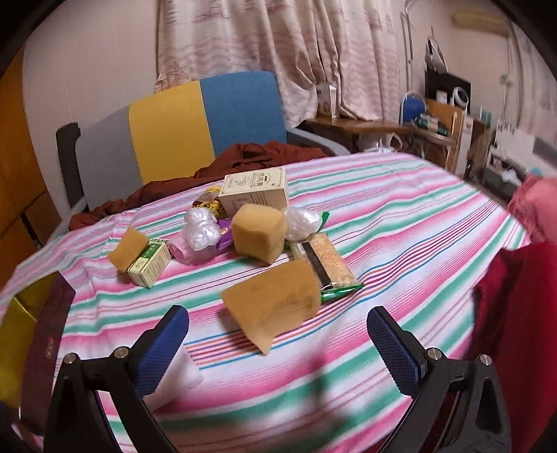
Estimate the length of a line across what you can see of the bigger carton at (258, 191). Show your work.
Real size ≈ 10.0 cm
Endpoints: (218, 197), (286, 187)
Size in the image = sqrt((286 - 218)^2 + (197 - 187)^2) = 69 px
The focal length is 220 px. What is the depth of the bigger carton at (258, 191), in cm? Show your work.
Distance = focal length * real size / size in the image = 220 * 10.0 / 69 = 31.9 cm
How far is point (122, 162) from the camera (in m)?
0.788
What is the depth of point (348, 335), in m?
0.184
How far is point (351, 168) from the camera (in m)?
0.497
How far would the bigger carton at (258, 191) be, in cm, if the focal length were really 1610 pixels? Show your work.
Distance = focal length * real size / size in the image = 1610 * 10.0 / 69 = 233.3 cm
